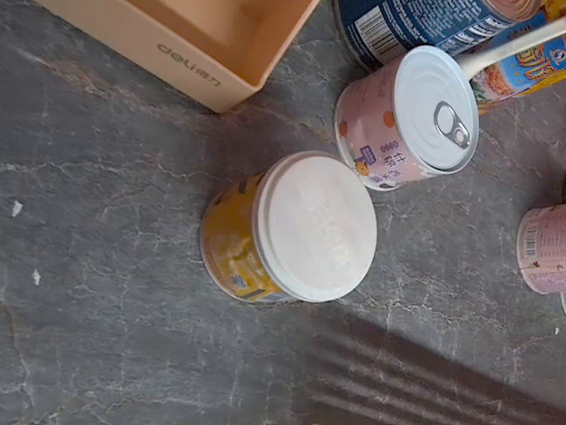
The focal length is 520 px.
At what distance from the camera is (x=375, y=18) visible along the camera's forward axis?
334 millimetres

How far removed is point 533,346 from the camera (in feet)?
1.387

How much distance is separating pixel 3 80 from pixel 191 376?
6.03 inches

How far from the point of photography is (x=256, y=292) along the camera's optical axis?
10.73 inches

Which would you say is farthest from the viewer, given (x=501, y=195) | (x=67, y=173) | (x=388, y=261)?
(x=501, y=195)

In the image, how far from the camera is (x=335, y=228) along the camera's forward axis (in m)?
0.247

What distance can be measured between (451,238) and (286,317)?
15.5 centimetres

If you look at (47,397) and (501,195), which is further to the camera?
(501,195)

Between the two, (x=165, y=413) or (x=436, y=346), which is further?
(x=436, y=346)

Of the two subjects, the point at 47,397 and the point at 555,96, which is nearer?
the point at 47,397

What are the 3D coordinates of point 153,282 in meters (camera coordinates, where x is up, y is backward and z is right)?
(-0.034, -0.280, -0.061)

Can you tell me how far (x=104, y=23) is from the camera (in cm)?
26.4

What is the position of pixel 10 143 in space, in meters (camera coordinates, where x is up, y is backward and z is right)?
(0.027, -0.261, -0.115)

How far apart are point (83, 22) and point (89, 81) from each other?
0.025 m

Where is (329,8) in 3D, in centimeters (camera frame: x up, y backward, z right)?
(12.9, -36.1, 3.5)

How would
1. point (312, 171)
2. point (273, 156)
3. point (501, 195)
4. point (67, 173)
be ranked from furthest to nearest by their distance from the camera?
1. point (501, 195)
2. point (273, 156)
3. point (67, 173)
4. point (312, 171)

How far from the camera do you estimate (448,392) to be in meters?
0.367

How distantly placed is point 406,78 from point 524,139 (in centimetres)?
21.6

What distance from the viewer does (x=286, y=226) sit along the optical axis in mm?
235

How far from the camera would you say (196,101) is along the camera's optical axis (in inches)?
12.02

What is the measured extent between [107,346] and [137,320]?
0.017m

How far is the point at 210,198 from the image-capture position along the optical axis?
11.85 inches

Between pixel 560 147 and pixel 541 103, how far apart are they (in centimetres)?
4.9
